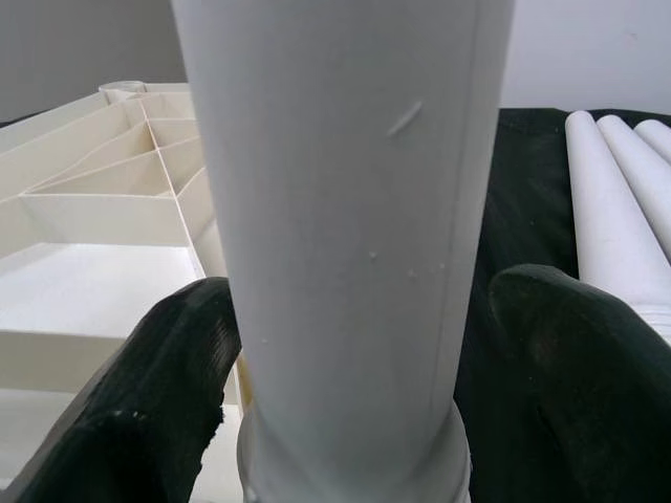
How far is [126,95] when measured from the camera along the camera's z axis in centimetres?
41.7

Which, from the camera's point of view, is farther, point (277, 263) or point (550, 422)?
point (550, 422)

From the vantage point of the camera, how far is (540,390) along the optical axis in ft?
0.267

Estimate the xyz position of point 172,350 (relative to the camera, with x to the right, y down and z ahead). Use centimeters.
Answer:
(-2.5, 1.6, 6.5)

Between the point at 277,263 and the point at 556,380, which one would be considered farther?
the point at 556,380

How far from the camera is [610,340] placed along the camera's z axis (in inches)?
2.50

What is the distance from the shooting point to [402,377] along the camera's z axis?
5.9 centimetres

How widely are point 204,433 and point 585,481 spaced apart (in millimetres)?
63

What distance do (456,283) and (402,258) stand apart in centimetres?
1.0

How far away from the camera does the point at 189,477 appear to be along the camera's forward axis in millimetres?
67

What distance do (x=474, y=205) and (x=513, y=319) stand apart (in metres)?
0.045

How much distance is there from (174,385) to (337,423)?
0.081ft

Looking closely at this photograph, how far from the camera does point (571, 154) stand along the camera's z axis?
0.304 metres

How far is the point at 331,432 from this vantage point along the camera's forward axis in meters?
0.064

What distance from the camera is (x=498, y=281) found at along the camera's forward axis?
10.0cm

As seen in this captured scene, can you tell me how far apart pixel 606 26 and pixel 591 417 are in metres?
0.410

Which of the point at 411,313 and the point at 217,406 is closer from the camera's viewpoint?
the point at 411,313

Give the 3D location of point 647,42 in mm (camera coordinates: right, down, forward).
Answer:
(260, -170, 353)

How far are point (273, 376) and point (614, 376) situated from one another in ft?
0.163

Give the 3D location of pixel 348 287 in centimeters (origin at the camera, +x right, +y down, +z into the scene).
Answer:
(0.2, 0.5, 5.3)

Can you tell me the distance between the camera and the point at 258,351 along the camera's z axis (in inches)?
2.45
